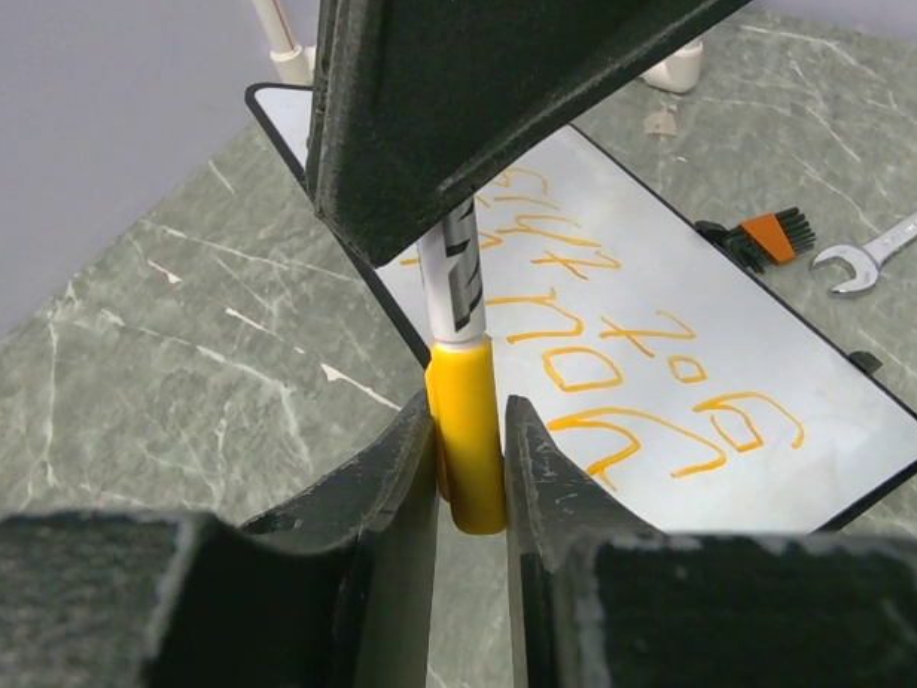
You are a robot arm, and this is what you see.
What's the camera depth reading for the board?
327 mm

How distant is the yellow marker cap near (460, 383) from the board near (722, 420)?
246 mm

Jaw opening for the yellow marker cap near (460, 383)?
12 mm

